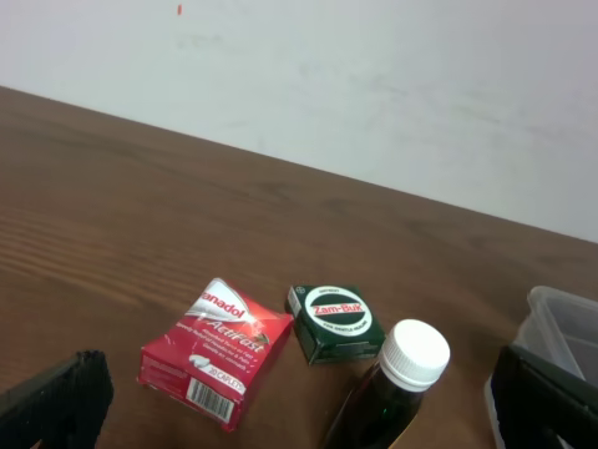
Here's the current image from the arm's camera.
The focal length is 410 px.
### check: width of the white cap < 0.05 m?
1) No
2) Yes
2) Yes

### For a two-finger grasp, how wide is the red Panadol box?
1) 0.030 m
2) 0.014 m
3) 0.006 m
4) 0.066 m
4) 0.066 m

### depth of the dark bottle
1) 0.880 m
2) 0.206 m
3) 0.425 m
2) 0.206 m

